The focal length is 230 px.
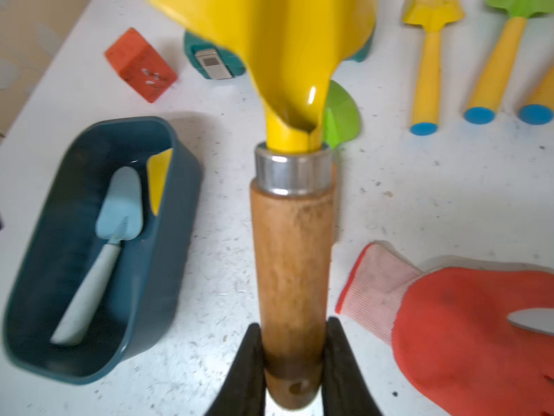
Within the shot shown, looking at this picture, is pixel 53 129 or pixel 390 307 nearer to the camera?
pixel 390 307

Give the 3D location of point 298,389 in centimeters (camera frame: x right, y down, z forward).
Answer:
(0.7, 5.4, 7.6)

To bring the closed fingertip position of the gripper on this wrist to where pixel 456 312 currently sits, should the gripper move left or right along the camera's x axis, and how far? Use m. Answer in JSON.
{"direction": "right", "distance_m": 0.137}

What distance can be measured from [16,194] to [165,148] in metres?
0.301

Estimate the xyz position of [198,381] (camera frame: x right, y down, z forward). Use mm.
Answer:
(-77, 161, 239)

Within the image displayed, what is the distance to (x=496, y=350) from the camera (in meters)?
0.164

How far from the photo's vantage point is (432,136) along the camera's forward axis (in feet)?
0.766

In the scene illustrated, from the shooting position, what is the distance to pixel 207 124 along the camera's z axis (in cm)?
32.9

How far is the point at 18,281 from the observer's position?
0.855 feet

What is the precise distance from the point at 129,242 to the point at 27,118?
1.238ft

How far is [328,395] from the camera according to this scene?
0.063 m

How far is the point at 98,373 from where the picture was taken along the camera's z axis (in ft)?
0.658

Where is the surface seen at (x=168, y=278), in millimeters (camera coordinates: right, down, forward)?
(-112, 67, 249)

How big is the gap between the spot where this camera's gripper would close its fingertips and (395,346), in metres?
0.144

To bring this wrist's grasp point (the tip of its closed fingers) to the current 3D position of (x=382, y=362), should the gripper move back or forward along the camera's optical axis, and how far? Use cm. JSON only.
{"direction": "forward", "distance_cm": 10.1}

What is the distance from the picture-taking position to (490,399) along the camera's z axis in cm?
15.9

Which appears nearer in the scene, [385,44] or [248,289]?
[248,289]

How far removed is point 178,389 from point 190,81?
37.4cm

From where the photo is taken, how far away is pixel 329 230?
61 mm

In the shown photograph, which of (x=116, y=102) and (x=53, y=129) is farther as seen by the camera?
(x=53, y=129)

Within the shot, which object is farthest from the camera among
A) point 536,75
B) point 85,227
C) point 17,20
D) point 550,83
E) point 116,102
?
point 17,20

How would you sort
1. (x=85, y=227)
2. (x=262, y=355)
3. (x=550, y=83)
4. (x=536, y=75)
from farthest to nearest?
(x=85, y=227), (x=536, y=75), (x=550, y=83), (x=262, y=355)

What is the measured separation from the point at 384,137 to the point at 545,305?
0.183m

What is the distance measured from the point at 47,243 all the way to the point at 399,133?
1.361ft

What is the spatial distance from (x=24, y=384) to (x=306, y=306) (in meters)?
0.422

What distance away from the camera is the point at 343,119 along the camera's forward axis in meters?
0.242

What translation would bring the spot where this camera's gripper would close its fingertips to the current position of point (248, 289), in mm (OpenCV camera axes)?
(-35, 31, 153)
